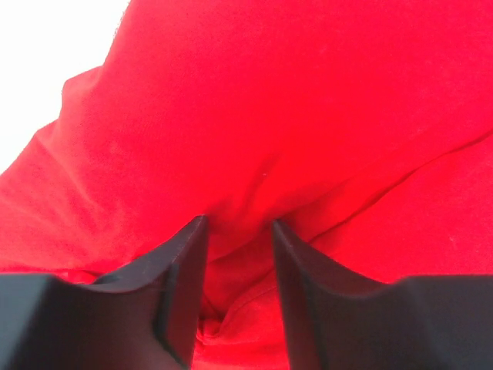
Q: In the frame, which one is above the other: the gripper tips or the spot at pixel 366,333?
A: the gripper tips
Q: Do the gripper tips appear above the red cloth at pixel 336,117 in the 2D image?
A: no
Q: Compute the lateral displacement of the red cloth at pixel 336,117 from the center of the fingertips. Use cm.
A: 4 cm to the right
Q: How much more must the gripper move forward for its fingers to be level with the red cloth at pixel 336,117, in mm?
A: 15 mm
